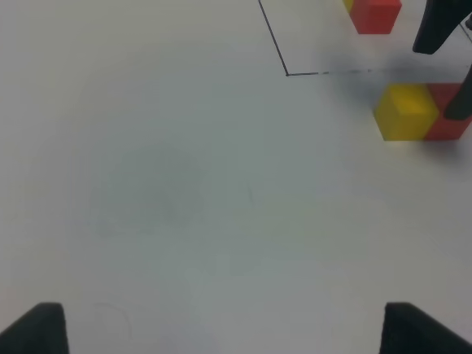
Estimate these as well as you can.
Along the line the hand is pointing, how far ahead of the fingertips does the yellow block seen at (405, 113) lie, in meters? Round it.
0.35 meters
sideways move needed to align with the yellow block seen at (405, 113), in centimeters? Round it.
right: 17 centimeters
